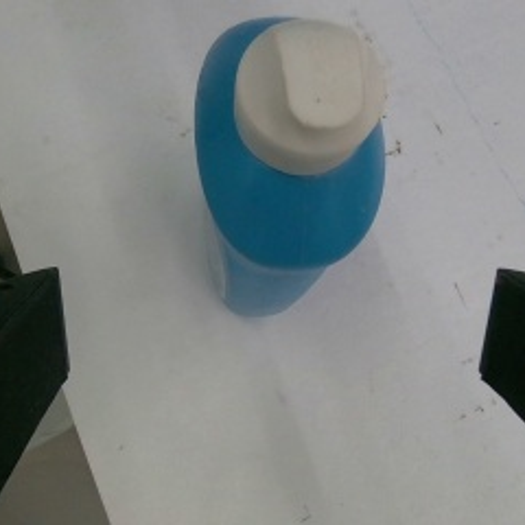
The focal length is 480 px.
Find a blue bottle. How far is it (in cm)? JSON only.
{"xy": [289, 136], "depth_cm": 9.6}
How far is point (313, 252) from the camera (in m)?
0.13
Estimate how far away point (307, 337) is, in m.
0.28
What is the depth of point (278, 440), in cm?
26.8
